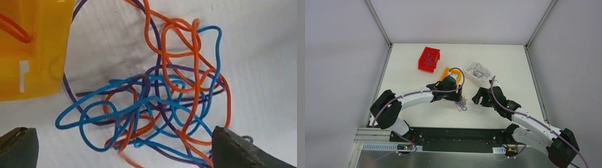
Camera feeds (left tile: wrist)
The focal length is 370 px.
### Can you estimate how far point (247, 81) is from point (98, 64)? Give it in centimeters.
The distance from point (98, 64) to point (247, 81) is 9.3 cm.

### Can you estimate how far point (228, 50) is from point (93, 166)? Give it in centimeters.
The distance from point (93, 166) to point (228, 50) is 10.0 cm.

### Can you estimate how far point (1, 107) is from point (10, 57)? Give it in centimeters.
The distance from point (10, 57) to point (1, 107) is 5.7 cm.

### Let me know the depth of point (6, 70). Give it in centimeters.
Looking through the camera, point (6, 70) is about 12.7 cm away.

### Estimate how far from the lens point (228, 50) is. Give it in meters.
The depth of point (228, 50) is 0.214 m.

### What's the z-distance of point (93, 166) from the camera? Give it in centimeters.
In camera coordinates, point (93, 166) has a depth of 20.0 cm.

